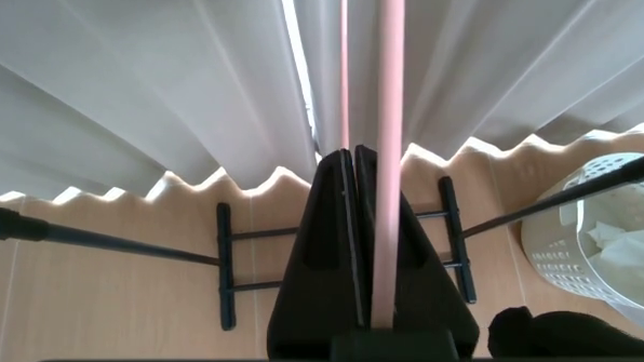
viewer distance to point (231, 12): 48 cm
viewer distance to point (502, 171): 121 cm
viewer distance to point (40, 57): 52 cm
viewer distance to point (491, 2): 56 cm
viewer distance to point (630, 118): 108 cm
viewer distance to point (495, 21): 59 cm
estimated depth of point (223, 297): 111 cm
